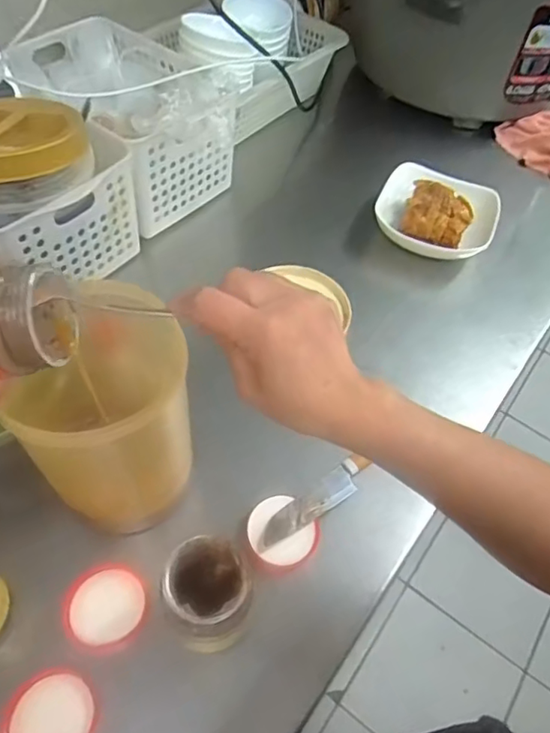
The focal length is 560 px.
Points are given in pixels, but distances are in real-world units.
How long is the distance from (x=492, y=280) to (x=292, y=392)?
49.5 centimetres

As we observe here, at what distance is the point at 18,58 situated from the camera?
2.308 ft

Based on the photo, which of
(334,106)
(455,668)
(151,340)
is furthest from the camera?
(455,668)

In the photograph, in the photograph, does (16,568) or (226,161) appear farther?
(226,161)

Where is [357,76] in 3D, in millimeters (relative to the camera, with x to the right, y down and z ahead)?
(143, -501, 969)

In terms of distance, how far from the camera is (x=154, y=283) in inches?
28.81

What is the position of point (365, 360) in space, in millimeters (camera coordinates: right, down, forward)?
(102, -7, 630)

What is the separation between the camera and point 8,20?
663 millimetres

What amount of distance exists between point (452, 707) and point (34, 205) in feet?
4.116

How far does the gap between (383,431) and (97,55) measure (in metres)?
0.685

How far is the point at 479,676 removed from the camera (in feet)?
3.896

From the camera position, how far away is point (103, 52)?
0.740 metres

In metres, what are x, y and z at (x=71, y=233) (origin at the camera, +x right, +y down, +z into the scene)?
(-0.206, -0.135, 0.572)

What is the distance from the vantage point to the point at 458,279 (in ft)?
2.292

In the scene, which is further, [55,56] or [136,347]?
[55,56]

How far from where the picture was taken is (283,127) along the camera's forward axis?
0.862 m

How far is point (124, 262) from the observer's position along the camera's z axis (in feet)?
2.240

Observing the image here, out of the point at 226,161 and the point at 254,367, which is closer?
the point at 254,367

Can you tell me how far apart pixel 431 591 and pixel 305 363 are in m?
1.143

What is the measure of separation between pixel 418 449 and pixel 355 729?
3.468 ft

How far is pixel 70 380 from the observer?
50.4cm

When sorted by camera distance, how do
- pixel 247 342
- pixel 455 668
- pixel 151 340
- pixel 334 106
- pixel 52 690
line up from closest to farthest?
pixel 247 342, pixel 52 690, pixel 151 340, pixel 334 106, pixel 455 668

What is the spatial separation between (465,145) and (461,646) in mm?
1020
